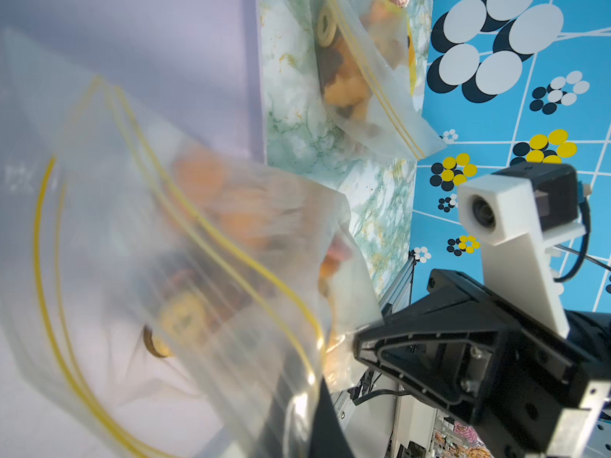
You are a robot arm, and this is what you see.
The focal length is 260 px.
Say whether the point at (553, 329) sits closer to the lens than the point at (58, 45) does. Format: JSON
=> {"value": false}
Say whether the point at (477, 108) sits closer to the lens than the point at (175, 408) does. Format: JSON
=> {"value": false}
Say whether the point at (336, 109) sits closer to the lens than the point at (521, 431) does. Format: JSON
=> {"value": false}
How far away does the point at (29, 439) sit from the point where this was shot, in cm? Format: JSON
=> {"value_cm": 11.1}
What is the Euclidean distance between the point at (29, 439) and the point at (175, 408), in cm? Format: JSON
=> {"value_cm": 7.4}
